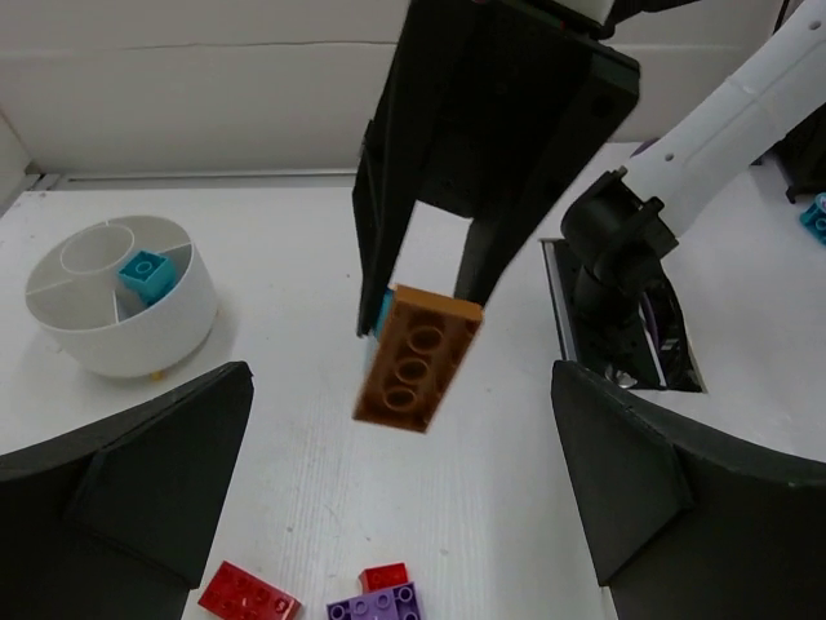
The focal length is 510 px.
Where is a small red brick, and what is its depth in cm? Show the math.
Position in the image: (386, 578)
Edge pixels: (359, 582), (406, 571)
Span in pixels = √((406 − 359)² + (582 − 571)²) = 48 px
True span ≈ 3.5 cm
Distance = focal length × true span ÷ span in pixels = 510 × 3.5 ÷ 48 = 37.2 cm
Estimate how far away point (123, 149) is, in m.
0.740
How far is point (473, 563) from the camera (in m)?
0.381
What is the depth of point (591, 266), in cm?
44.1
